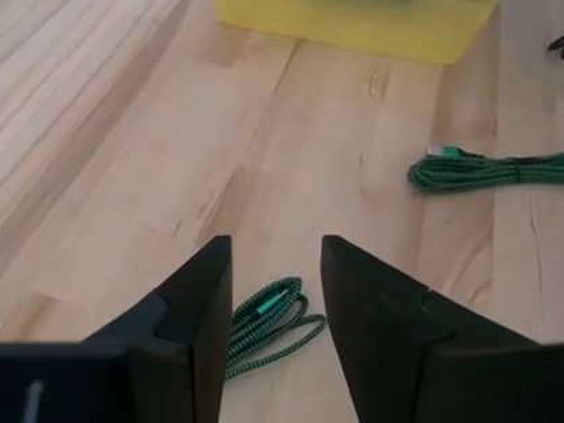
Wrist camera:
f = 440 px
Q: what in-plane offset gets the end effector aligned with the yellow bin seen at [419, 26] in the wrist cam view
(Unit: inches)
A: Right 5.7 inches / up 2.0 inches.
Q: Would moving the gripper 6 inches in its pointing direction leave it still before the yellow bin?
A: Yes.
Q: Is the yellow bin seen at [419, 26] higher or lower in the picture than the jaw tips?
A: Higher.
